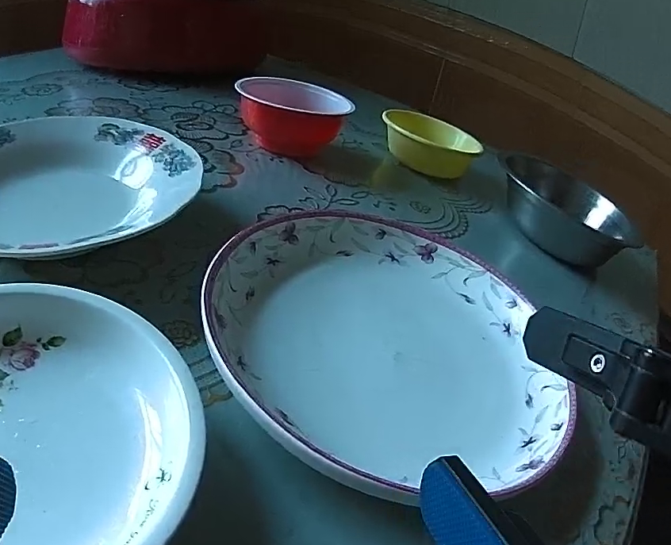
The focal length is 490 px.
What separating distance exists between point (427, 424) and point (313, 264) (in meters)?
0.118

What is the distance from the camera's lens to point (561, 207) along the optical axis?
52.1 cm

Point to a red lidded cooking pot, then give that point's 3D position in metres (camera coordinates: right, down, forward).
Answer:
[162, 19], at (-0.209, -0.343, 0.557)

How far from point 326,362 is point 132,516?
0.395 ft

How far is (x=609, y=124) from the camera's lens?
1.139 metres

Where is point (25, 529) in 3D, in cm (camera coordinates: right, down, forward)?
(-9.7, 8.5, 11.9)

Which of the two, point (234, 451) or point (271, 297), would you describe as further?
point (271, 297)

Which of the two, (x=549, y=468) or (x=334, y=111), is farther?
(x=334, y=111)

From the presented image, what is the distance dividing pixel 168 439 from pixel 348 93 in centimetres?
66.5

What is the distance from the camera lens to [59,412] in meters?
0.158

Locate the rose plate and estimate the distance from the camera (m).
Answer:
(31, 459), 0.140 m

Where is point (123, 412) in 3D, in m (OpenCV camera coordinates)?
(-0.079, 0.053, 0.166)

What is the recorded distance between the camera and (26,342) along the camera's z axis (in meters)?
0.173

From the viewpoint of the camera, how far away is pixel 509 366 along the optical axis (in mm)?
270

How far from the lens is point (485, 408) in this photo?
0.782 feet

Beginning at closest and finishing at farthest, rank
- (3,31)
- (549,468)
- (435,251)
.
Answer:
(549,468) → (435,251) → (3,31)

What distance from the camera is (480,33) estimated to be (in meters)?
1.261

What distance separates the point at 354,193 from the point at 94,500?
0.333m

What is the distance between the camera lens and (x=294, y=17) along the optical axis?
1586 mm
